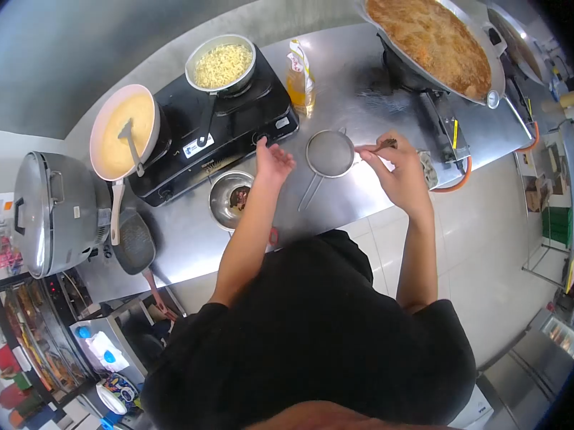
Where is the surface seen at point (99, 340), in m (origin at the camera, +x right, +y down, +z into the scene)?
(-1.171, 0.807, 0.845)

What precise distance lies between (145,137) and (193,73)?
0.237 meters

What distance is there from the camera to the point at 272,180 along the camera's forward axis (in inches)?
18.68

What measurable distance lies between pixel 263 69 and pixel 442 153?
677mm

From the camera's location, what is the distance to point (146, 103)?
0.505 meters

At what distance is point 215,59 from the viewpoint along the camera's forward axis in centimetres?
48.9

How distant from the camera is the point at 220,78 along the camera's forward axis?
1.598 feet

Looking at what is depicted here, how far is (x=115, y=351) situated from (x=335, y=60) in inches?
77.73

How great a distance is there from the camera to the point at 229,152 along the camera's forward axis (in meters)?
0.753

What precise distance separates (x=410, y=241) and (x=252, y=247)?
0.307 m

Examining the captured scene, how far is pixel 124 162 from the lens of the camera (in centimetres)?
54.1

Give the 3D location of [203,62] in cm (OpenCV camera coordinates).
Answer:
(-23.0, -44.6, 49.1)

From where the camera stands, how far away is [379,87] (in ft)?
2.103

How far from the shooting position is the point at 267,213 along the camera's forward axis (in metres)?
0.464

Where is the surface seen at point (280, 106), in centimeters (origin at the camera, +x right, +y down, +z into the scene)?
(-1.4, -30.6, 56.8)

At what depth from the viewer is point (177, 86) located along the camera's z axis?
57.4 centimetres
